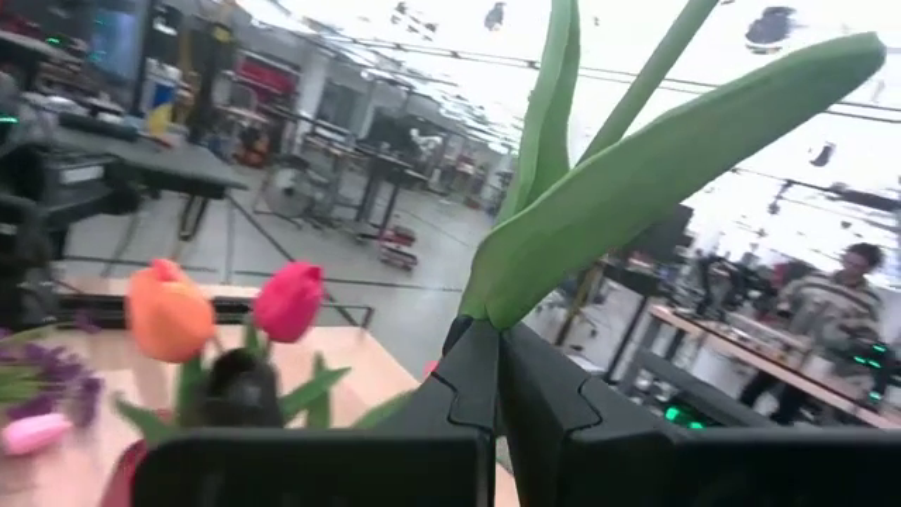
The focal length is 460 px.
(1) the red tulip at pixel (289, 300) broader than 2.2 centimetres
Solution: Yes.
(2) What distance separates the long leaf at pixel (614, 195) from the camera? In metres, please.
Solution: 0.099 metres.
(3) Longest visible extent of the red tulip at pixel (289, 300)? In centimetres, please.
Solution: 4.6 centimetres.
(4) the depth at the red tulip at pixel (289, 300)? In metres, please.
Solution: 0.254 metres.
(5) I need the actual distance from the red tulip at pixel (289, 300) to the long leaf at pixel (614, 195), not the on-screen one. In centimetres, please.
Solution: 20.3 centimetres.
